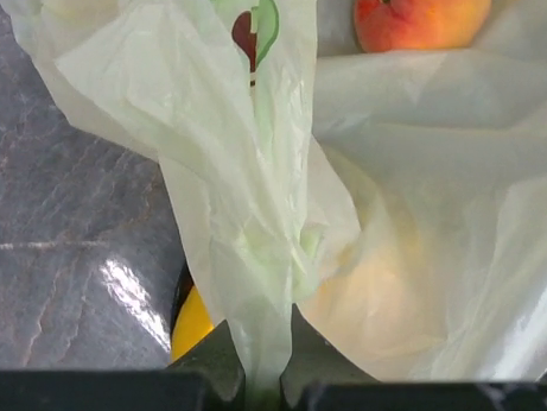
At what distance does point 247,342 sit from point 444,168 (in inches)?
8.65

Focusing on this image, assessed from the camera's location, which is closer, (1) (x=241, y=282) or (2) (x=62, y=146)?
(1) (x=241, y=282)

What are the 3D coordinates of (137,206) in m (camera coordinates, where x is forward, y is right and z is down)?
(0.301, -0.088, 0.001)

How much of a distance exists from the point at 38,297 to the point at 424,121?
26.5cm

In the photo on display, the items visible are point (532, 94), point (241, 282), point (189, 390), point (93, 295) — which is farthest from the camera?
point (93, 295)

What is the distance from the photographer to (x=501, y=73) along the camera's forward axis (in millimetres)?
280

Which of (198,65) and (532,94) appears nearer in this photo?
(198,65)

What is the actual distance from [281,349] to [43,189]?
0.251m

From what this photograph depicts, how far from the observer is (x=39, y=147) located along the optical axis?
0.287 meters

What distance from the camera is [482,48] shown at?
0.937ft

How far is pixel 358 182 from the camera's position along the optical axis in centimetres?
29.2

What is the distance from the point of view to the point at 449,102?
0.283 metres

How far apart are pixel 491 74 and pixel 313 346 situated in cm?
25.0

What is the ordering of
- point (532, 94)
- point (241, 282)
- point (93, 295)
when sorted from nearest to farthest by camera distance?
point (241, 282) < point (532, 94) < point (93, 295)

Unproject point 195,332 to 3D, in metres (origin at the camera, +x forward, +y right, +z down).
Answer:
(0.270, -0.046, 0.075)

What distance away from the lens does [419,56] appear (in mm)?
280

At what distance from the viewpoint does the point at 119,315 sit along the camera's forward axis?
0.302m

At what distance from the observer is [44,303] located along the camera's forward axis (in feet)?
0.957

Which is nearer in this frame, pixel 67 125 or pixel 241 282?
pixel 241 282

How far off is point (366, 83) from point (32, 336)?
263 mm

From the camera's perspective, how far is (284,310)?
0.330 feet

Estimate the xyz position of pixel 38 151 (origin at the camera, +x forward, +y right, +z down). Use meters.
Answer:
(0.287, -0.145, -0.033)

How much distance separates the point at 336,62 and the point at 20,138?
0.651 ft
